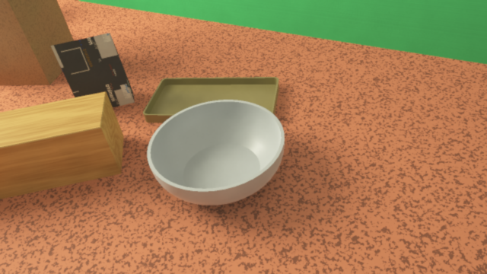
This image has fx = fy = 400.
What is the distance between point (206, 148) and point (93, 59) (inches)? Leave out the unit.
5.6
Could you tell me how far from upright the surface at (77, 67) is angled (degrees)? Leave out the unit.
0
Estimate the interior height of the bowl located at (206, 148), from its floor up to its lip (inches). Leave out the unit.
1.2
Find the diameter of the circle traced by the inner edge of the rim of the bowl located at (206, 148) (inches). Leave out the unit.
3.9
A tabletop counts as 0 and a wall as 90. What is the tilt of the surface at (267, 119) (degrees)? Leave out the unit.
83
